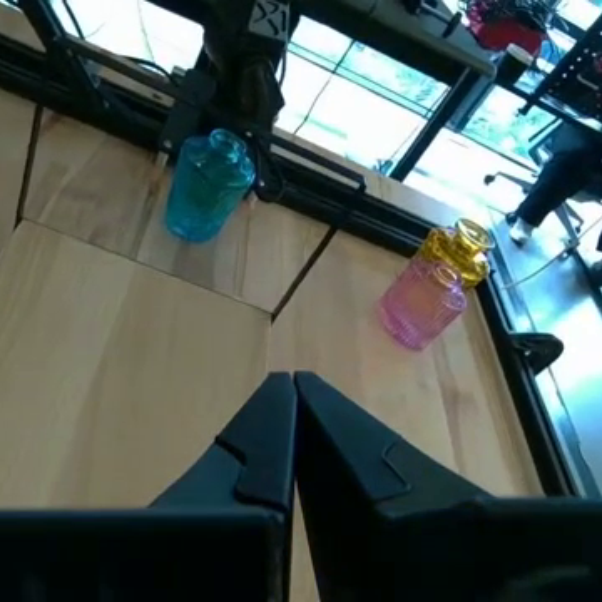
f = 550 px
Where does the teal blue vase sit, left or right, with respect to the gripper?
left
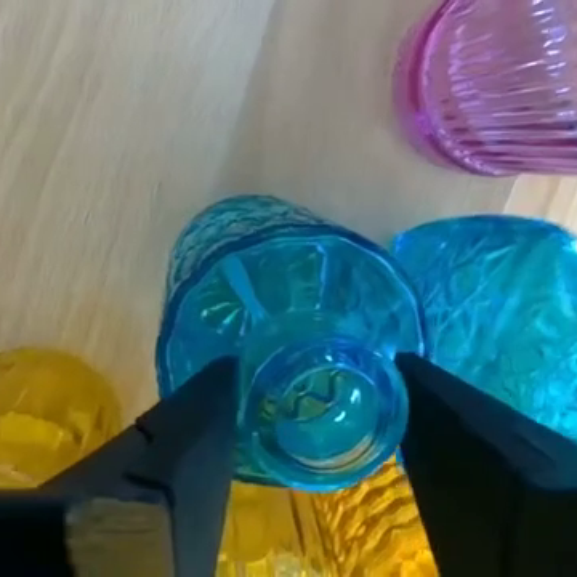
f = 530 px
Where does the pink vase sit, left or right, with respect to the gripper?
right
